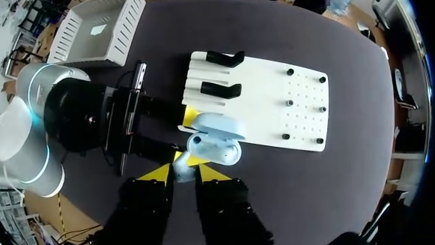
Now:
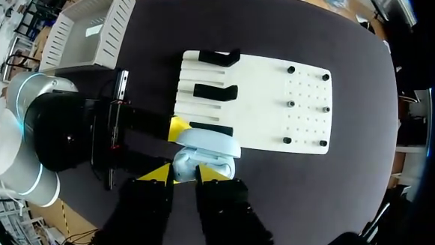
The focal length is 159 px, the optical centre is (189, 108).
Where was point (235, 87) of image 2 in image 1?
[239, 85]
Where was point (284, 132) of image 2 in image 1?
[283, 129]
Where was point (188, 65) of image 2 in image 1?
[195, 65]
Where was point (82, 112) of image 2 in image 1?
[102, 98]
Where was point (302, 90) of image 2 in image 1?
[300, 91]
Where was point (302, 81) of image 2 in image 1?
[300, 82]
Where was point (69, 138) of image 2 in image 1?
[90, 119]
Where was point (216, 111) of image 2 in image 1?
[220, 107]
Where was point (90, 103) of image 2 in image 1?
[109, 91]
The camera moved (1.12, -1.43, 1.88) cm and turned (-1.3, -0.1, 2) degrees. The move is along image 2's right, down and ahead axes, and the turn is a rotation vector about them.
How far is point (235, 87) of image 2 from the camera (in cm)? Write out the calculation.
In image 1: (239, 85)
Lens distortion: small
Without the rotation = (239, 85) rotated by (1.3, 0.1, -2) degrees = (239, 80)
Parallax in y = 80 - 87 = -7 px, too small to triangulate
Depth by eye: about 21.9 cm
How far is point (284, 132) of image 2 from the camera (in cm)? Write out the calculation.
In image 1: (283, 129)
Lens distortion: too large to triangulate
Depth by eye: about 22.8 cm
